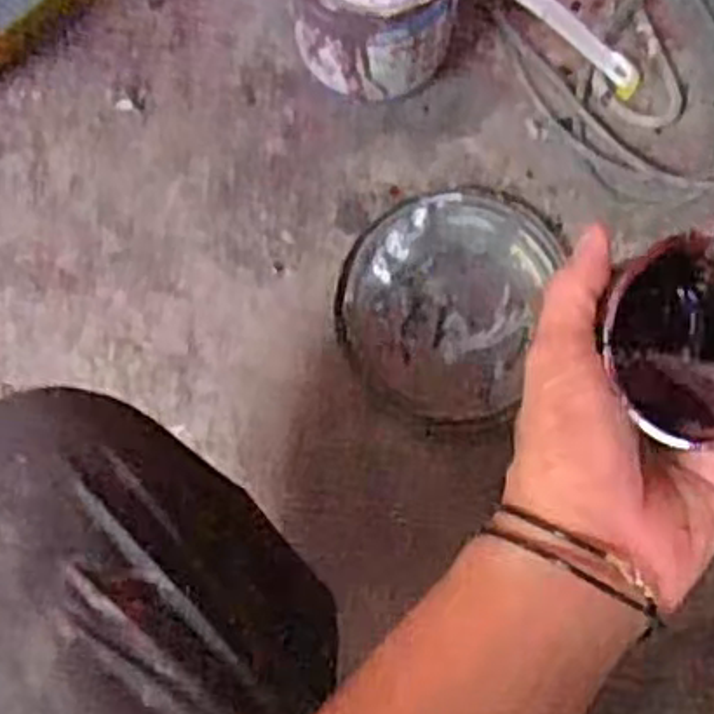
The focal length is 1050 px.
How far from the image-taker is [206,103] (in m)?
0.68

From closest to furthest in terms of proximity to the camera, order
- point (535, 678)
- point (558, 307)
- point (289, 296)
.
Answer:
point (535, 678) → point (558, 307) → point (289, 296)

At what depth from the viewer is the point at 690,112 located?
0.68 metres

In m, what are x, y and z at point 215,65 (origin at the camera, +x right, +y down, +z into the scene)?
(-0.091, -0.188, 0.680)

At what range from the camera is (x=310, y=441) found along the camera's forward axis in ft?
2.19

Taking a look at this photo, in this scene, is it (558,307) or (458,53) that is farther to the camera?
(458,53)

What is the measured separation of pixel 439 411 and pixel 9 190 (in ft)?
1.01

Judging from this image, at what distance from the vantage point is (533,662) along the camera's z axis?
1.103ft

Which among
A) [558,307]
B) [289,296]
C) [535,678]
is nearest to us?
[535,678]

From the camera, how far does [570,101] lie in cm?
68.0

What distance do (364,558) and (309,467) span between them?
0.07 metres

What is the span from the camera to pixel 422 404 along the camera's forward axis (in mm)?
672

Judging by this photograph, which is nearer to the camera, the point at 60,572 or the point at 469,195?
the point at 60,572

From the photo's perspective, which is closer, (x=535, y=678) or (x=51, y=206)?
(x=535, y=678)

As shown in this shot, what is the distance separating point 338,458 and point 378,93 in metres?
0.23

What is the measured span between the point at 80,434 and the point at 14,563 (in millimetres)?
51

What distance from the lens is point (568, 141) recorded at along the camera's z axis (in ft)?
2.23

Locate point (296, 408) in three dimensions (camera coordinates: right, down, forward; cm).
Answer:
(-3.7, 3.2, 67.1)

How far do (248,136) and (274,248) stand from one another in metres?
0.07

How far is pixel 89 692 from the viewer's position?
0.36 meters

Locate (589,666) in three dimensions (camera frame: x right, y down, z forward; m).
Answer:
(0.076, 0.101, 0.342)

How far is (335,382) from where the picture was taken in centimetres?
66.9

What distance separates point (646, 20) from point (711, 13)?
0.05m
